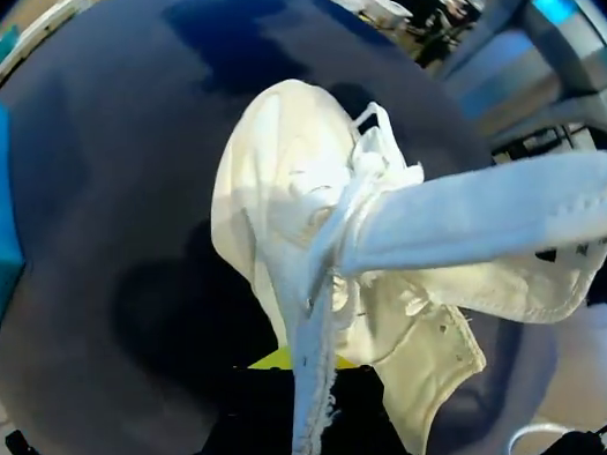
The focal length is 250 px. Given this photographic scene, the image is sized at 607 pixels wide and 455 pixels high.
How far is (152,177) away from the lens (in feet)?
0.662

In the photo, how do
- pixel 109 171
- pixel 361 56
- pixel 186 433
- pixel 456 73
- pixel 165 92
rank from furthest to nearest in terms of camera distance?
pixel 456 73 > pixel 361 56 > pixel 165 92 > pixel 109 171 > pixel 186 433

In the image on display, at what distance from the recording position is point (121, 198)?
19.1 cm

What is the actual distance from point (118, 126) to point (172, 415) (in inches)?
12.32

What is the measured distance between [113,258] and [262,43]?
318 millimetres

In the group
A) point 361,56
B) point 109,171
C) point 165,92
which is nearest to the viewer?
point 109,171

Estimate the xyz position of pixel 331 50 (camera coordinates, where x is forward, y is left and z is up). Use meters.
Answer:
(0.285, -0.040, 0.259)

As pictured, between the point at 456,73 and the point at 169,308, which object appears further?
the point at 456,73

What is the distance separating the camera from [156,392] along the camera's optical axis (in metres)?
0.161

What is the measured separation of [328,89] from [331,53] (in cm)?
8.2

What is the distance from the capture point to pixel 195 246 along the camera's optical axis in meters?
0.199

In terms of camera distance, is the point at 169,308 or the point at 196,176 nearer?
the point at 169,308

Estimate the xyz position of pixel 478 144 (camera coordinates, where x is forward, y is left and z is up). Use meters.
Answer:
(0.321, -0.295, 0.148)

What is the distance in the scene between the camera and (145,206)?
196 millimetres

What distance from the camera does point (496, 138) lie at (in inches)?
21.62

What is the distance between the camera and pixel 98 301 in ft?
0.544

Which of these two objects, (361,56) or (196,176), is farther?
(361,56)

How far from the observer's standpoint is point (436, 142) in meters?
0.291

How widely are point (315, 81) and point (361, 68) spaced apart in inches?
3.36

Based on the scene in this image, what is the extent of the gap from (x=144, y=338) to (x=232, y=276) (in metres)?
0.106

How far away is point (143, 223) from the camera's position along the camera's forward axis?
0.192 meters

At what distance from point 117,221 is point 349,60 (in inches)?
13.80

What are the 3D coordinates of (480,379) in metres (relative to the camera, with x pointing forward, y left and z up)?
(0.241, -0.270, -0.221)
